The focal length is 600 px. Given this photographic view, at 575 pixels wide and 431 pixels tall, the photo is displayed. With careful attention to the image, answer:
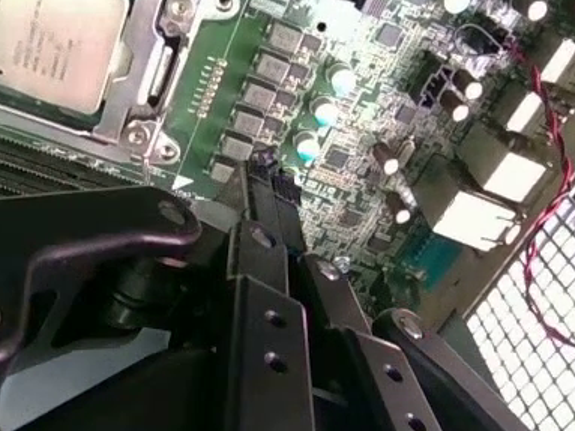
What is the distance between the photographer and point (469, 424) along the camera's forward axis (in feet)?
0.345

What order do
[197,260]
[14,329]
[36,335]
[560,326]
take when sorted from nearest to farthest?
[14,329]
[36,335]
[197,260]
[560,326]

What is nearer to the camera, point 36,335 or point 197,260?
point 36,335

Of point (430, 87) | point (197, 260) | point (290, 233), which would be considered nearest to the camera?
point (197, 260)

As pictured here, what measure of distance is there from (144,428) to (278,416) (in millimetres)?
17

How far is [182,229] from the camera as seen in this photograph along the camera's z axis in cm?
11.0

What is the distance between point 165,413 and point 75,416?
0.040ft

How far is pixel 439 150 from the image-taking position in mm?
224

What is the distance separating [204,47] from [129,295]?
11.4 cm

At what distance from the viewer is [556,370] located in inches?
6.90

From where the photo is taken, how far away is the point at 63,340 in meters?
0.098

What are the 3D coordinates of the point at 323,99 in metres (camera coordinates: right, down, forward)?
(0.012, -0.039, 0.205)

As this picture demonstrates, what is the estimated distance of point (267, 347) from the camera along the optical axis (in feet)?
0.285

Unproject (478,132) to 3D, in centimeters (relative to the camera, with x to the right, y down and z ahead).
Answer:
(6.5, -2.8, 21.4)

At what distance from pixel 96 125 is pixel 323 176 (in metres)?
0.084

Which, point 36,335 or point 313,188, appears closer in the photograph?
point 36,335

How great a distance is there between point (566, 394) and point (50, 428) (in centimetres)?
14.8

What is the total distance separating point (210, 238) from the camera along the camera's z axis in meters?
0.122

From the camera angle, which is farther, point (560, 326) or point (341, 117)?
point (341, 117)

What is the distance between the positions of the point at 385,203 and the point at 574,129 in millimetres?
67

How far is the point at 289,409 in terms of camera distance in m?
0.077

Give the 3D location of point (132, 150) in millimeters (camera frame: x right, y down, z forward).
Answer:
(-55, -23, 207)

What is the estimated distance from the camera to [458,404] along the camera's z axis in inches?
4.23
